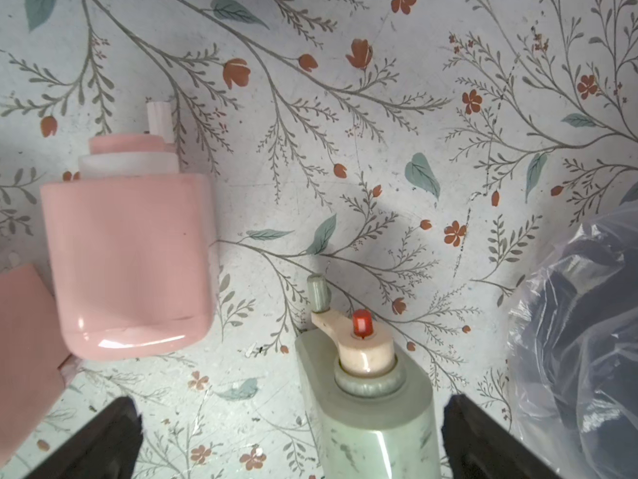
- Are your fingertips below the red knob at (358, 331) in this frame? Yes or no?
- Yes
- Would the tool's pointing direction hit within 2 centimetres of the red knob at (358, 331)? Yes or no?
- No
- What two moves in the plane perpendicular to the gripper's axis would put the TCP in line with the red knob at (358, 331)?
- Right 2.7 centimetres, down 2.1 centimetres
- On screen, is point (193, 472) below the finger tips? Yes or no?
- Yes
